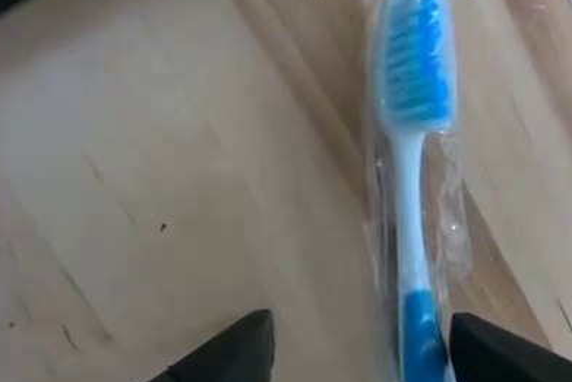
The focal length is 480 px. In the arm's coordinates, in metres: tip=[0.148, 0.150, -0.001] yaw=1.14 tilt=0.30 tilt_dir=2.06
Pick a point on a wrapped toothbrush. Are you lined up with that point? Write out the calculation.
Wrapped toothbrush: pixel (416, 258)
Where the gripper would land: (361, 328)
Gap right in the image ≈ 0.011 m
Gap up in the image ≈ 0.017 m
Image right, in the arm's axes = (cos(yaw), sin(yaw)) = (cos(1.14), sin(1.14)) = (0.418, 0.909)
Image up, in the arm's axes = (-sin(yaw), cos(yaw)) = (-0.909, 0.418)
Move = gap right · image right + gap up · image up = 0.011 · (0.418, 0.909) + 0.017 · (-0.909, 0.418) = (-0.011, 0.017) m
Goal = tip + move = (0.148, 0.150) + (-0.011, 0.017) = (0.137, 0.167) m
Length of the move = √((-0.011)² + 0.017²) = 0.02025 m
Lined up (within 0.02 m)? 0.02025 ≥ 0.02, so no
